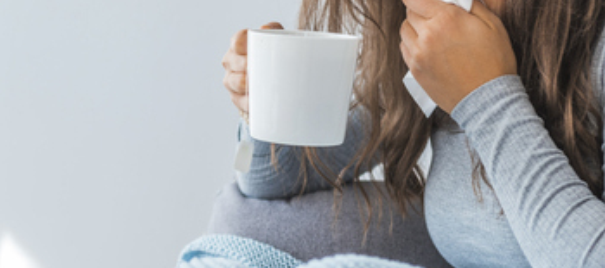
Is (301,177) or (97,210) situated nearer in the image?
(301,177)

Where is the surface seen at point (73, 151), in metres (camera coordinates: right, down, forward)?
(-0.45, 0.04, 1.66)

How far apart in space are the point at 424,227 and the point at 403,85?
18cm

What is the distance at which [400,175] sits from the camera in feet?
3.51

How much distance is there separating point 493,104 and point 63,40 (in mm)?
1048

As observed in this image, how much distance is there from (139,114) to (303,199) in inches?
25.4

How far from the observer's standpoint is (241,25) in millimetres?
1561

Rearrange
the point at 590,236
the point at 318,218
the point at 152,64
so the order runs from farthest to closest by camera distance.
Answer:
the point at 152,64 > the point at 318,218 > the point at 590,236

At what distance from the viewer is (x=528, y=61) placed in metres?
0.88

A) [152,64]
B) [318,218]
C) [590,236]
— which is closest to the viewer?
[590,236]

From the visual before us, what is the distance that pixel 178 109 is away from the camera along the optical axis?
1.61 m

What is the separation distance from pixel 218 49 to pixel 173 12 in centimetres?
11

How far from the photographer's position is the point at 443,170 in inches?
38.0

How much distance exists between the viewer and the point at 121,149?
164cm

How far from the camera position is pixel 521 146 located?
0.76 m

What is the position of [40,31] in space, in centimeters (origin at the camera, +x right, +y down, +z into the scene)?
(-51, -20, 161)

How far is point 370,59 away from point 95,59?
71 centimetres

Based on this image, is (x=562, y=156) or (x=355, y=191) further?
(x=355, y=191)

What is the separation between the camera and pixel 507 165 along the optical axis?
0.76 m

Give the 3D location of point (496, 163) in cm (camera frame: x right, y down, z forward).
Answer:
(17, 2, 77)

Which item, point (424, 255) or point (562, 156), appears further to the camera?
point (424, 255)

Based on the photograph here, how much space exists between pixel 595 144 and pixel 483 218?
12 cm

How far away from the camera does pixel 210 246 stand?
0.77 m
